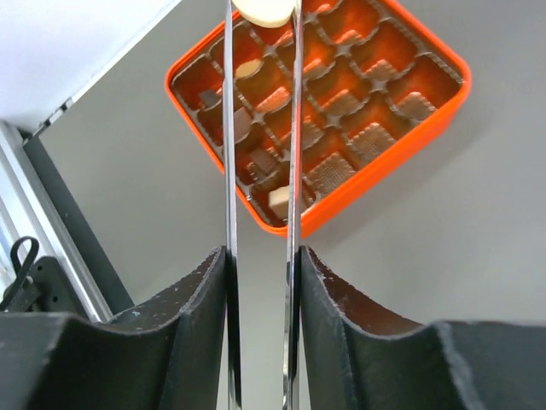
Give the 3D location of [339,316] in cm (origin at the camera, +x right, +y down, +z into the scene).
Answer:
(1.5, 2.4, 7.5)

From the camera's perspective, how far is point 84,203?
363 mm

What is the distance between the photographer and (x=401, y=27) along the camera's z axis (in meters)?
0.252

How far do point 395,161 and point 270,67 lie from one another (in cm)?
13.3

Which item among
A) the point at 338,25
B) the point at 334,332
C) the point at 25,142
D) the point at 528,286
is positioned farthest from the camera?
the point at 25,142

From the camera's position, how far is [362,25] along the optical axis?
0.953 ft

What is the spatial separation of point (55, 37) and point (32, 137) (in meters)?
0.127

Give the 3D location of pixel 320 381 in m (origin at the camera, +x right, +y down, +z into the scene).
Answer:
(0.012, 0.044, 0.085)

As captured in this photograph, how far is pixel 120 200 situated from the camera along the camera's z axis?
0.352 m

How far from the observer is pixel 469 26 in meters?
0.288

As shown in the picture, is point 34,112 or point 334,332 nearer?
point 334,332

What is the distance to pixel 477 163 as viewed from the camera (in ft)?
0.876

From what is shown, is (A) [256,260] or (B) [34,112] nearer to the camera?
(A) [256,260]

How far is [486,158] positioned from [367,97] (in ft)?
0.358

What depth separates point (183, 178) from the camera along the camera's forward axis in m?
0.336

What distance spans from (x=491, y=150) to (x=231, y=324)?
25.3cm

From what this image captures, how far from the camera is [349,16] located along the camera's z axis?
0.292m
